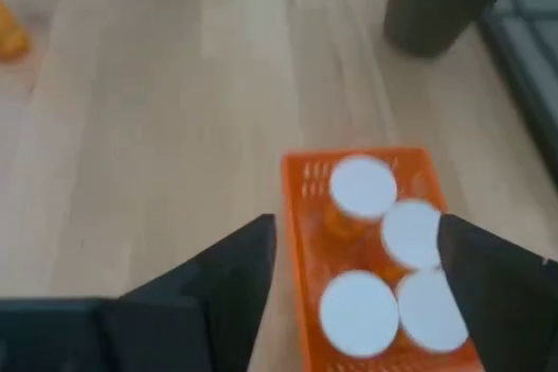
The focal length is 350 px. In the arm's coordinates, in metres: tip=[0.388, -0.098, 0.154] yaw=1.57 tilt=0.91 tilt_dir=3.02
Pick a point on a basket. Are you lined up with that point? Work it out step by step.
Basket: pixel (306, 165)
Spot straight below the gripper: (315, 301)
Error right in the picture ≈ -0.006 m
Error up in the picture ≈ 0.099 m
Picture right, in the arm's axes = (cos(yaw), sin(yaw)) = (cos(1.57), sin(1.57)) = (0.001, 1.000)
Picture up, in the arm's axes = (-sin(yaw), cos(yaw)) = (-1.000, 0.001)
Move = error right × picture right + error up × picture up = -0.006 × (0.001, 1.000) + 0.099 × (-1.000, 0.001) = (-0.099, -0.006) m
Target = tip + move = (0.388, -0.098) + (-0.099, -0.006) = (0.289, -0.104) m
Distance to move = √((-0.099)² + (-0.006)²) = 0.099 m
Lined up (within 0.02 m)? 0.099 ≥ 0.02, so no
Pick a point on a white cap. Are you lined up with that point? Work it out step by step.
White cap: pixel (358, 303)
Spot straight below the gripper: (315, 301)
Error right in the picture ≈ 0.023 m
Error up in the picture ≈ -0.001 m
Picture right, in the arm's axes = (cos(yaw), sin(yaw)) = (cos(1.57), sin(1.57)) = (0.001, 1.000)
Picture up, in the arm's axes = (-sin(yaw), cos(yaw)) = (-1.000, 0.001)
Move = error right × picture right + error up × picture up = 0.023 × (0.001, 1.000) + (-0.001) × (-1.000, 0.001) = (0.001, 0.023) m
Target = tip + move = (0.388, -0.098) + (0.001, 0.023) = (0.389, -0.075) m
Distance to move = √(0.001² + 0.023²) = 0.023 m
Lined up (within 0.02 m)? 0.023 ≥ 0.02, so no
